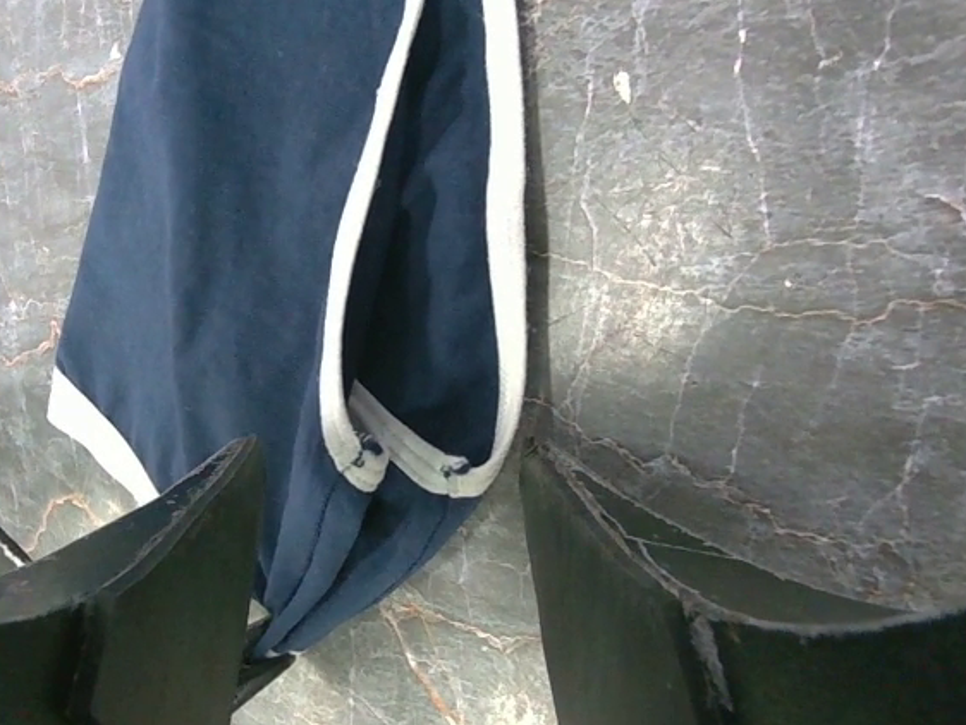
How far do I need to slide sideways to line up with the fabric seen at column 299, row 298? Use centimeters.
left by 2.2 cm
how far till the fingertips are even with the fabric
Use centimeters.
about 4.4 cm
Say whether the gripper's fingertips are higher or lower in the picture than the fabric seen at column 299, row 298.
lower
